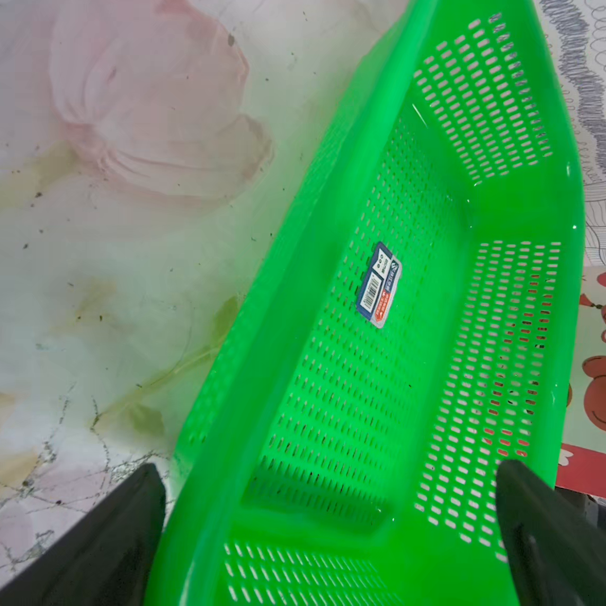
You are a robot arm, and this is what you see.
**Question:** In the approach direction, what's the distance between the fingertips and the basket at (353, 426)?
**Answer:** 119 mm

**Question:** quick check: the basket at (353, 426) left or right of the tool tip
**Answer:** right

